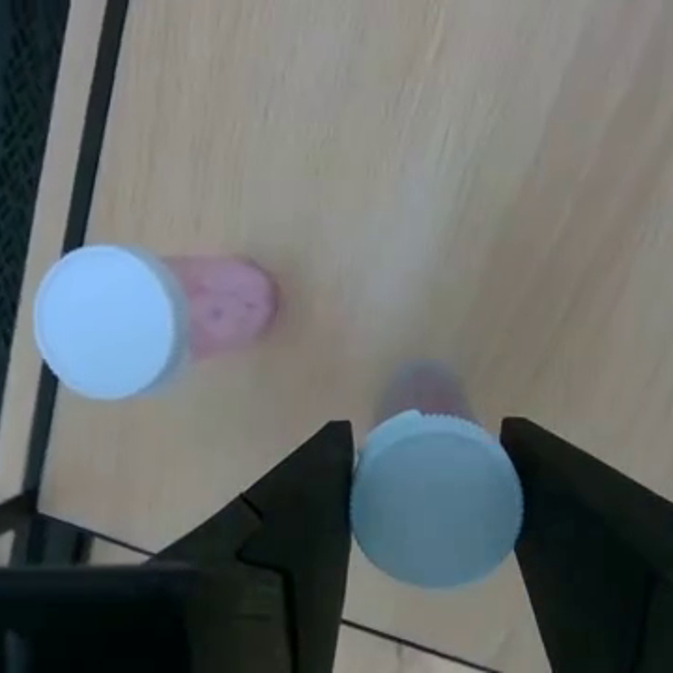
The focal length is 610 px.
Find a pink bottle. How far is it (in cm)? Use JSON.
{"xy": [143, 311], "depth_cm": 9.8}
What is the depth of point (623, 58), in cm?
13.8
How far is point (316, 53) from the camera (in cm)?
14.8
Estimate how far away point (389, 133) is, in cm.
14.8
